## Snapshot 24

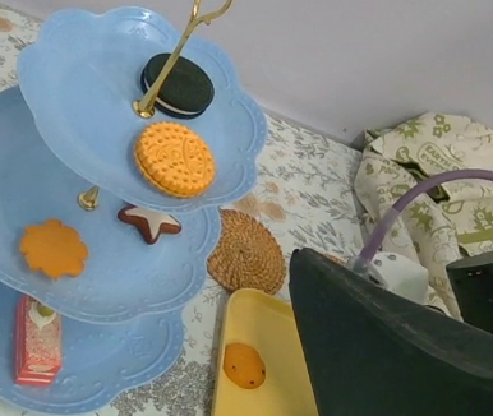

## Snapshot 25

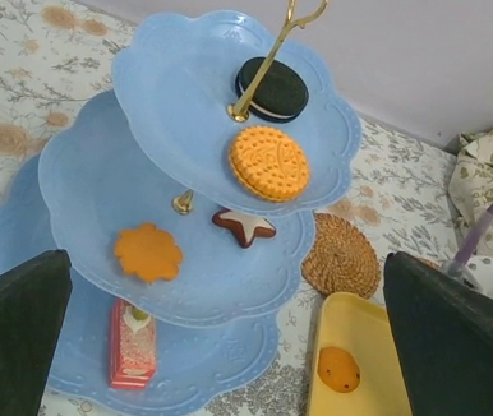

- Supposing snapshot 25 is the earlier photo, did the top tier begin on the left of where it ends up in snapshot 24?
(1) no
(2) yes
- 1
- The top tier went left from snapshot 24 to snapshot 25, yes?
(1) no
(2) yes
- 1
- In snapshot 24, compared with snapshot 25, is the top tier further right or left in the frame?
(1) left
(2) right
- 1
